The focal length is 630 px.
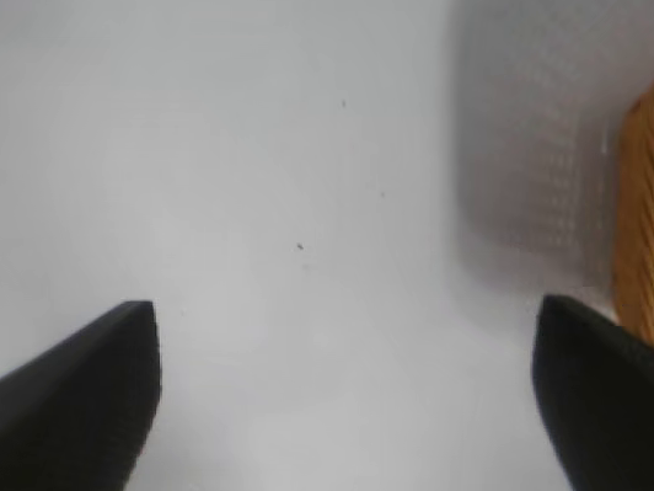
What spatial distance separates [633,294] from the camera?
0.28m

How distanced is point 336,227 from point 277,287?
1.80 inches

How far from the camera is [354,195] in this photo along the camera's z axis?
1.106 ft

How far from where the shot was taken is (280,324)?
0.35 meters

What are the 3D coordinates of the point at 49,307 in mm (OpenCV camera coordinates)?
(-145, 32, 345)

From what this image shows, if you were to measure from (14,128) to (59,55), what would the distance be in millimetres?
43

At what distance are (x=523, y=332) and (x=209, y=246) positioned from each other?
179 mm

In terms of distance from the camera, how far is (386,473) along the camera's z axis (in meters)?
0.37

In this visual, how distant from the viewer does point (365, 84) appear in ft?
1.06

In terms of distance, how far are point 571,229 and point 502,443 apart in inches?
5.08

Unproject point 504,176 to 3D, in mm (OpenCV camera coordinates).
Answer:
(96, -37, 337)

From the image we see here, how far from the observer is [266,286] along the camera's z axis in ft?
1.14

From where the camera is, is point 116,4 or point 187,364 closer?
point 116,4

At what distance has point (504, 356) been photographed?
0.36 meters

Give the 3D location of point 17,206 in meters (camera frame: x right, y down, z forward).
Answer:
(-0.158, -0.020, 0.333)

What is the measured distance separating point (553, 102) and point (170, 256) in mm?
219

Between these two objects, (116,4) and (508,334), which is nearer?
(116,4)

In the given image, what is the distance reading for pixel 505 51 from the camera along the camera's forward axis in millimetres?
323

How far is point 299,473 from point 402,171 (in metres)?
0.18

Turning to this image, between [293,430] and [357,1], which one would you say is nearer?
[357,1]

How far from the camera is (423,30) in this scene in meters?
0.32
